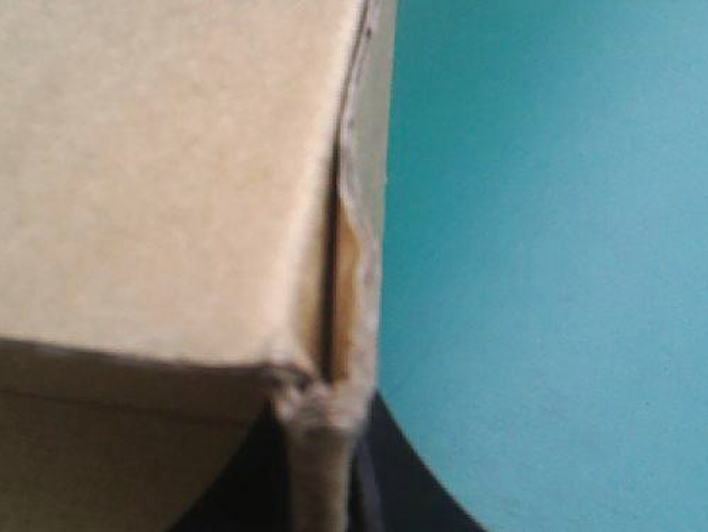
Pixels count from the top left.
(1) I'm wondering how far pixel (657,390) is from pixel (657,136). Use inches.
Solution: 4.6 in
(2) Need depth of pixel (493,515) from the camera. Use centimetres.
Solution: 23.5 cm
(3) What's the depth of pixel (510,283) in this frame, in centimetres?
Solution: 27.8 cm
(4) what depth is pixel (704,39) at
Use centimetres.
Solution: 33.6 cm
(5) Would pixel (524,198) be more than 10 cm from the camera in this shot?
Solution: yes
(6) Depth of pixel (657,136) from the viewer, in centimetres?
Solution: 31.0 cm
